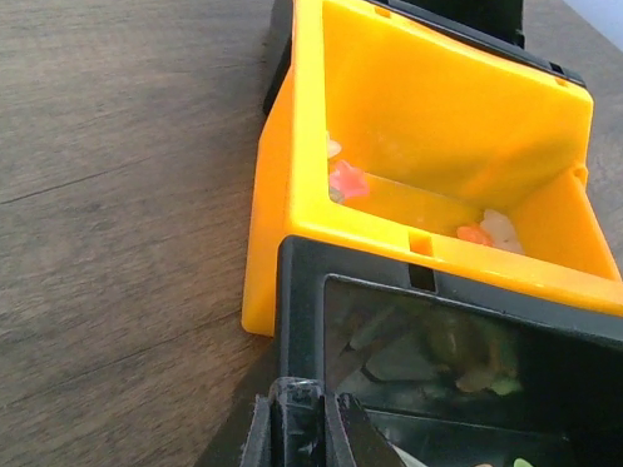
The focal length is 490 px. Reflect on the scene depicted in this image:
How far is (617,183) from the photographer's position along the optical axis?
0.37m

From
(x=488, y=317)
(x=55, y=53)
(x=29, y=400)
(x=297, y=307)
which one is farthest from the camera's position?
(x=55, y=53)

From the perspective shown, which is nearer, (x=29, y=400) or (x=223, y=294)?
(x=29, y=400)

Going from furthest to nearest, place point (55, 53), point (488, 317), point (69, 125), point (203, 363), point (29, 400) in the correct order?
point (55, 53) → point (69, 125) → point (203, 363) → point (29, 400) → point (488, 317)

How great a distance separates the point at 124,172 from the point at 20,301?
69mm

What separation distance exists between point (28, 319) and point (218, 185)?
0.313ft

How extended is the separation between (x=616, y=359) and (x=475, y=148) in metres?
0.12

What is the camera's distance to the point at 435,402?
172 mm

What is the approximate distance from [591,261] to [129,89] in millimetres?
225

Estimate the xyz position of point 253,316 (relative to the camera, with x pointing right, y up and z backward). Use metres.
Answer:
(-0.021, -0.029, -0.173)

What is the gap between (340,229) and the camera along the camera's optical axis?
0.12 meters

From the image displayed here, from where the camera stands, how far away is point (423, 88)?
0.697 ft

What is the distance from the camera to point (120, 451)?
143mm

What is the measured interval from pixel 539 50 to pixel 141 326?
452 millimetres

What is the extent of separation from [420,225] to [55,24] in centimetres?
20.6

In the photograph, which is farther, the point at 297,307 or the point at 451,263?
the point at 451,263

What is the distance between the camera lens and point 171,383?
0.527 ft

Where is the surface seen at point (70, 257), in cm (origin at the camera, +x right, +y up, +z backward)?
(-8.6, -0.9, -17.3)

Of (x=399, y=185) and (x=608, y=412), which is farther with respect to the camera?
(x=399, y=185)

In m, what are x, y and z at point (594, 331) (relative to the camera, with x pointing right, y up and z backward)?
(0.075, -0.026, -0.130)

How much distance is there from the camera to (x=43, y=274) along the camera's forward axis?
0.17 meters

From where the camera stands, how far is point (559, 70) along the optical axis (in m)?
0.23

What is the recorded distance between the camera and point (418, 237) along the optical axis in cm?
12.3
